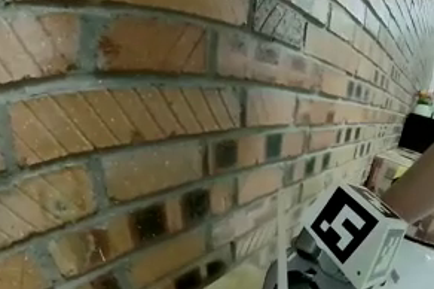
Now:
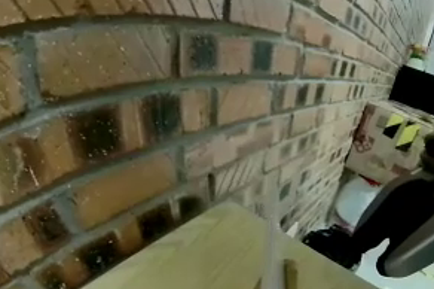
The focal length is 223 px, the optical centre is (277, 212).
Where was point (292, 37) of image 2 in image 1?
[298, 124]
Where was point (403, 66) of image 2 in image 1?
[410, 114]
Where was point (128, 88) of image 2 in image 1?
[171, 189]
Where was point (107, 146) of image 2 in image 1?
[156, 231]
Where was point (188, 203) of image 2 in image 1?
[213, 266]
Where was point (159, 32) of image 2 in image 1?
[193, 145]
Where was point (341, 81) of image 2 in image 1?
[346, 145]
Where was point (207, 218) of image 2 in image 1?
[228, 279]
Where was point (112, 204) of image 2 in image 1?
[156, 271]
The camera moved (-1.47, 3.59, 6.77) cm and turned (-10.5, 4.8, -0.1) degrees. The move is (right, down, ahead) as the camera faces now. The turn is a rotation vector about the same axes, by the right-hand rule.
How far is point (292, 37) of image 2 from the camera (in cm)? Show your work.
In image 1: (298, 124)
Lens distortion: too large to triangulate
Depth ≈ 29.0 cm
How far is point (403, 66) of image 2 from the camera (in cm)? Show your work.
In image 1: (410, 114)
Lens distortion: too large to triangulate
Depth ≈ 113.4 cm
